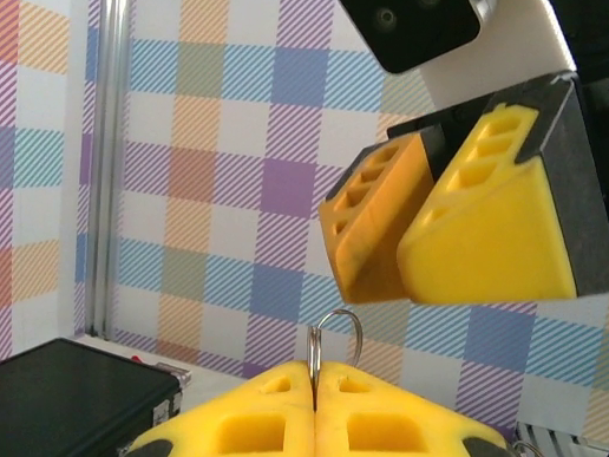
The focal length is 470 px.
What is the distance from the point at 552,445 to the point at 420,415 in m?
0.70

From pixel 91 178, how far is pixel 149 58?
23.4cm

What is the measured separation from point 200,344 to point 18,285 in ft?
1.00

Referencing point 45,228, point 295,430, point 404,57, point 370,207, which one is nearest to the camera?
point 295,430

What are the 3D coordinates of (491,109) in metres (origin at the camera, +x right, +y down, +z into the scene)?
(0.057, -0.037, 0.140)

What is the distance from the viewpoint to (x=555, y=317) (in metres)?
0.65

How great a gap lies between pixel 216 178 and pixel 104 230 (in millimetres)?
232

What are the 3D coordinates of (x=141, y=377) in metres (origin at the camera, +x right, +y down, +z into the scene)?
(-0.196, 0.178, 0.562)

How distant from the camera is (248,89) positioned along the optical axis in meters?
0.75

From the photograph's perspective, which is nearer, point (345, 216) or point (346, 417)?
point (346, 417)

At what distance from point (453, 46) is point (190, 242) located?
71.6cm

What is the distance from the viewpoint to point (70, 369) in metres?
0.56

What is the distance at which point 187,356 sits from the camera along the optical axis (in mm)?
846

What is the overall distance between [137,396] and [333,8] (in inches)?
23.36

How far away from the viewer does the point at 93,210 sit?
2.718 feet

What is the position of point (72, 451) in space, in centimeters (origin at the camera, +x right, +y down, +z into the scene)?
(-21.0, 20.2, 42.4)

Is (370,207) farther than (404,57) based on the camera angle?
No

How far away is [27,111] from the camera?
26.68 inches

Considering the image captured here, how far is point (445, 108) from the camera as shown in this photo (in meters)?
0.17

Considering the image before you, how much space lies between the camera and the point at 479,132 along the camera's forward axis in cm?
12.6

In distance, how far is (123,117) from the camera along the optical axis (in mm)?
819

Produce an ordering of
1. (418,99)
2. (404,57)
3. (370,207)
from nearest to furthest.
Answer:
(370,207)
(404,57)
(418,99)

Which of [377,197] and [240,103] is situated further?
[240,103]
